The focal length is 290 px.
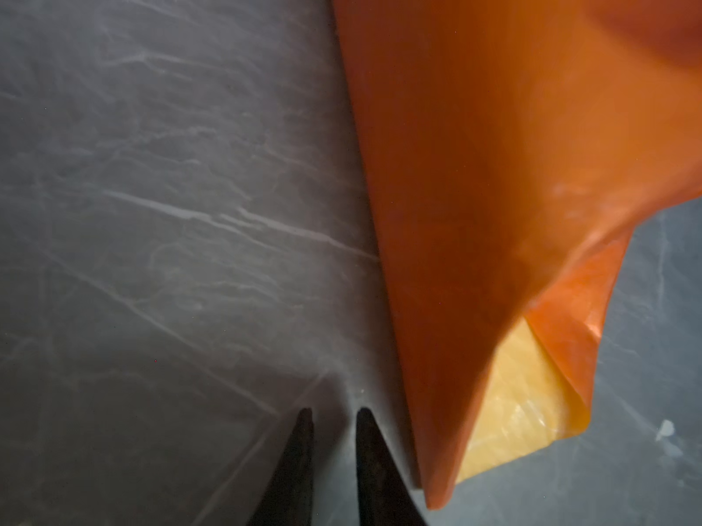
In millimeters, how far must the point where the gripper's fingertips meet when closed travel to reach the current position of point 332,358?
20

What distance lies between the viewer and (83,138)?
88 millimetres

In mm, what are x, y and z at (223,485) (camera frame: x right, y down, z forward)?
(-39, 64, 90)

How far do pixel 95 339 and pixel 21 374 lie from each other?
0.062 ft

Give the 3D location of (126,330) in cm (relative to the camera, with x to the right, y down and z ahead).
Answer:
(-6.8, 1.9, 8.7)

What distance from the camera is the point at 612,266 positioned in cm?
14.4

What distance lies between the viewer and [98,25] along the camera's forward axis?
0.09 m

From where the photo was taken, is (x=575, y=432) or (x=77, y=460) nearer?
(x=77, y=460)

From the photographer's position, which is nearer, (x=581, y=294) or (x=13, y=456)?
(x=13, y=456)

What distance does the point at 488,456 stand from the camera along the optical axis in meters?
0.12

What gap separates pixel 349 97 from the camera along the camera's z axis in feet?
0.38

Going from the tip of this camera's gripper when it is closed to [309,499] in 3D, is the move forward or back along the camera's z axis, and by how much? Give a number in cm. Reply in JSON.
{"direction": "back", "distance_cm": 1.7}

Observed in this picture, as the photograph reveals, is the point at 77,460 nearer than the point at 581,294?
Yes

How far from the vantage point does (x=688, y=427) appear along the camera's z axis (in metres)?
0.15

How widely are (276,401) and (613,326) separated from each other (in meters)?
0.16

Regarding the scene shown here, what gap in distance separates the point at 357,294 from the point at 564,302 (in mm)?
95

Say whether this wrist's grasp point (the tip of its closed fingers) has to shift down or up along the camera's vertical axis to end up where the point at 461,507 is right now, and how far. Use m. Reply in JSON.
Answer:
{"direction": "down", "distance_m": 0.036}

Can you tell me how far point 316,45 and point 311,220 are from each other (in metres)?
0.07

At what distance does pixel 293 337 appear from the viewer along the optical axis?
101mm

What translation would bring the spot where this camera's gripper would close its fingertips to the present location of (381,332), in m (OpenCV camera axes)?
(0.015, -0.025, 0.014)

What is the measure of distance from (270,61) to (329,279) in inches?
3.16

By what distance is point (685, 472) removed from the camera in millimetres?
147

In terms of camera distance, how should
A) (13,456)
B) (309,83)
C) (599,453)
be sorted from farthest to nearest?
1. (599,453)
2. (309,83)
3. (13,456)

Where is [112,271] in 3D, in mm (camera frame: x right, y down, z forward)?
(-73, 2, 87)

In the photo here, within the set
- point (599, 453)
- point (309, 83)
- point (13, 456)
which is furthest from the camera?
point (599, 453)

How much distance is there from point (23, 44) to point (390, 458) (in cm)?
15.7

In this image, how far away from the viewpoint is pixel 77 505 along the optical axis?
7.9 cm
